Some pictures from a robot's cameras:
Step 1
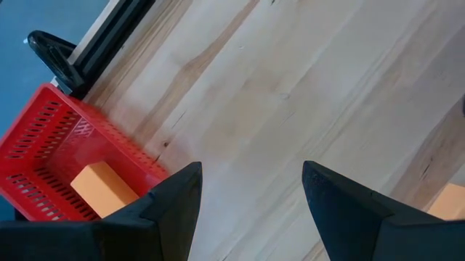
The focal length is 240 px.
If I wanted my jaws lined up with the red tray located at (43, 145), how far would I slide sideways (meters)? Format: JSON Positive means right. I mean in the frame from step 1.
{"right_m": -0.221}
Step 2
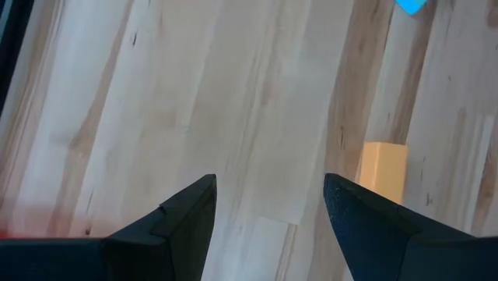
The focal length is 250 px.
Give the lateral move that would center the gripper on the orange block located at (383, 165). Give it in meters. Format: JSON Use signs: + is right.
{"right_m": 0.111}
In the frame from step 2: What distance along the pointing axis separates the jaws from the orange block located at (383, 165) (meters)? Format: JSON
{"value_m": 0.113}
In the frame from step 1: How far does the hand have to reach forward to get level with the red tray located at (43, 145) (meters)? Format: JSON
{"value_m": 0.139}
